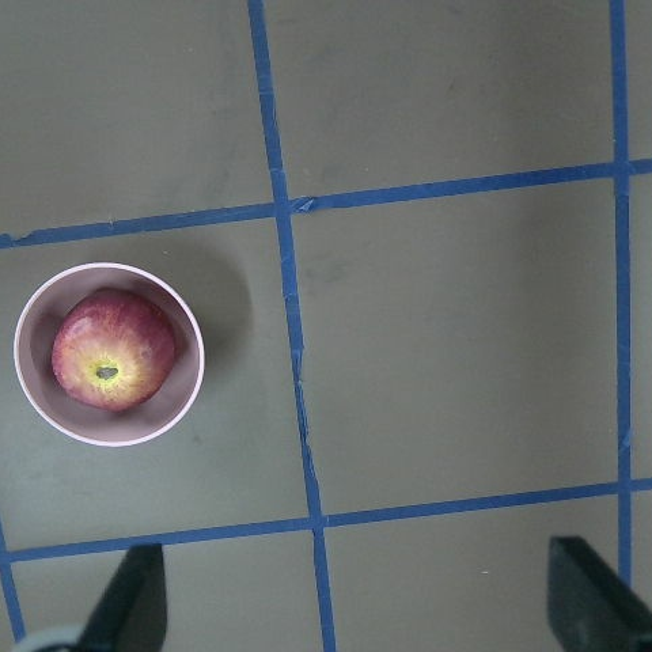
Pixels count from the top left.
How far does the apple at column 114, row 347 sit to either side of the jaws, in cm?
For the apple at column 114, row 347: 12.9 centimeters left.
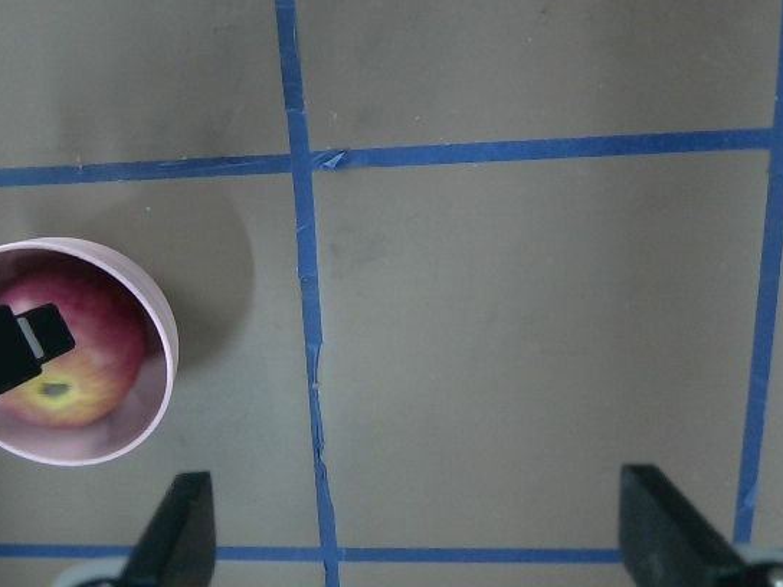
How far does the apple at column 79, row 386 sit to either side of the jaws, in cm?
For the apple at column 79, row 386: 14.4 centimeters left.
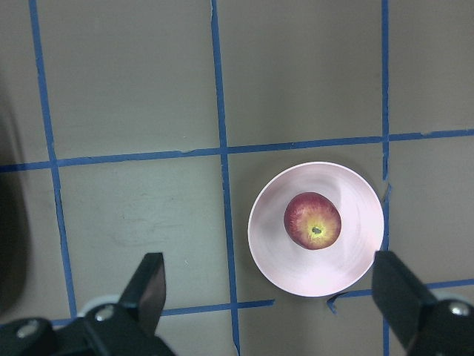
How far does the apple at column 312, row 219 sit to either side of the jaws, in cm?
For the apple at column 312, row 219: 7.0 centimeters right.
